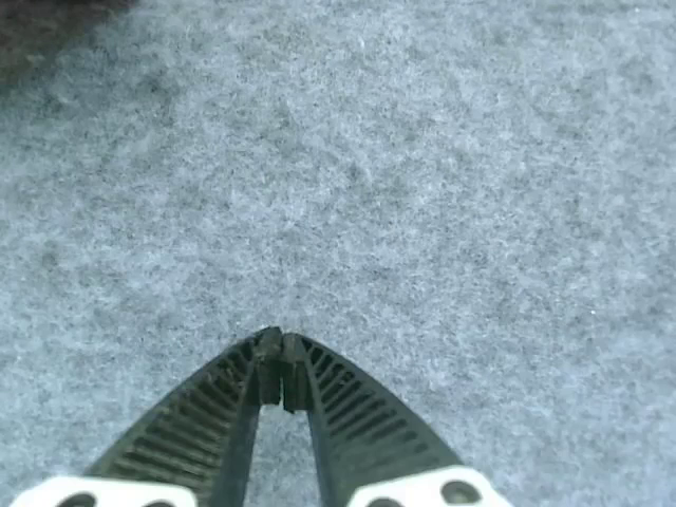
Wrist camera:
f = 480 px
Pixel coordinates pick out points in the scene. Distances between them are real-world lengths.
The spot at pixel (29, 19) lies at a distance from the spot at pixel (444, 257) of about 15.6 cm.
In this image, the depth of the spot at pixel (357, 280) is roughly 14.2 cm.
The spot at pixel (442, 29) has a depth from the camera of 15.2 cm.
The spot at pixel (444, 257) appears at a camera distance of 14.2 cm.
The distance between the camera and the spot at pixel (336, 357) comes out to 11.2 cm.
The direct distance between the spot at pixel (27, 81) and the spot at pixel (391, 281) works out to 13.3 cm.
